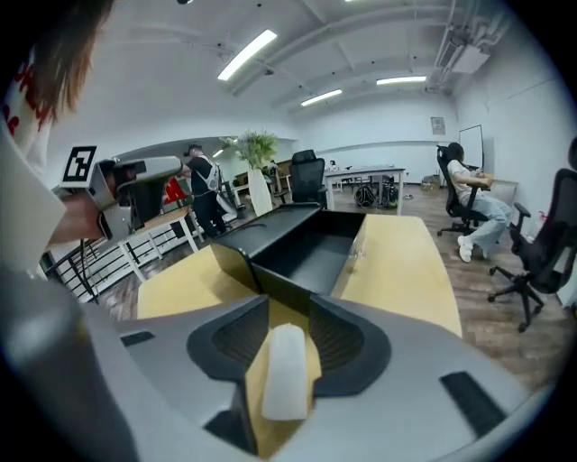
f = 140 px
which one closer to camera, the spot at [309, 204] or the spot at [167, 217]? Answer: spot at [309, 204]
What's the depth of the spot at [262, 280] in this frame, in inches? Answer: 7.2
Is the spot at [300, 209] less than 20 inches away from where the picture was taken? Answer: yes
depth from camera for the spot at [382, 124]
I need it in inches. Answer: 123.7
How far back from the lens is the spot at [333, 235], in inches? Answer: 13.0
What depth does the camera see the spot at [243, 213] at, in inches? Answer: 134.2
